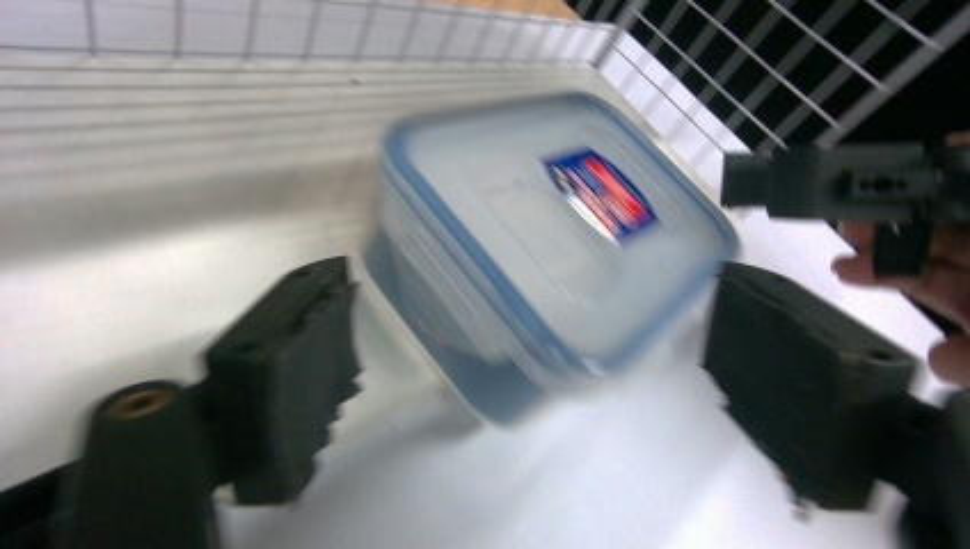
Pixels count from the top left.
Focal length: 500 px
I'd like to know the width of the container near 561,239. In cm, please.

I'd estimate 9.0 cm.

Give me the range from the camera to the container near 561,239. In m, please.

Around 0.141 m.

